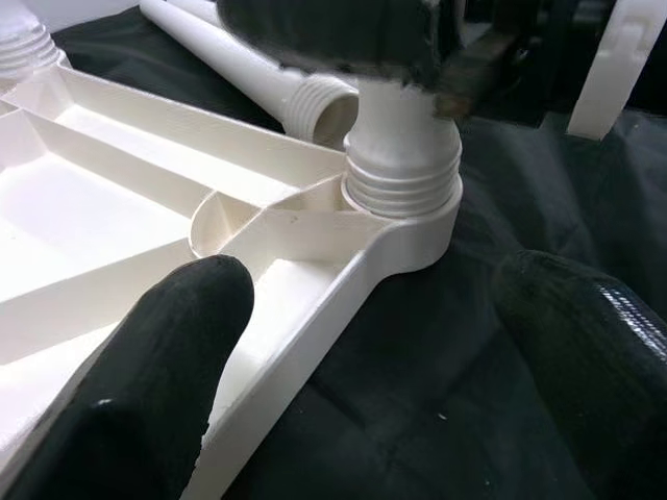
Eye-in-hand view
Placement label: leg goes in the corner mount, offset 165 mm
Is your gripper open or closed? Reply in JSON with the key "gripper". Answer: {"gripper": "open"}
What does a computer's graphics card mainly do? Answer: It mainly processes and produces the images shown on the screen.
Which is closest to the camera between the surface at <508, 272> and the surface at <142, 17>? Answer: Pretty sure it's the surface at <508, 272>.
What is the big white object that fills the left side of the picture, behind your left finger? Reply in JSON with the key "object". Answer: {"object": "white plastic panel with raised ribs"}
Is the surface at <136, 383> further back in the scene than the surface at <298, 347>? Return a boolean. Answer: False
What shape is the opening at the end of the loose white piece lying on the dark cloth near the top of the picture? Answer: The opening is round.
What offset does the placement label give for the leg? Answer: 165 mm
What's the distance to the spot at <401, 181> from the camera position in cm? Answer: I'd estimate 17.6 centimeters.
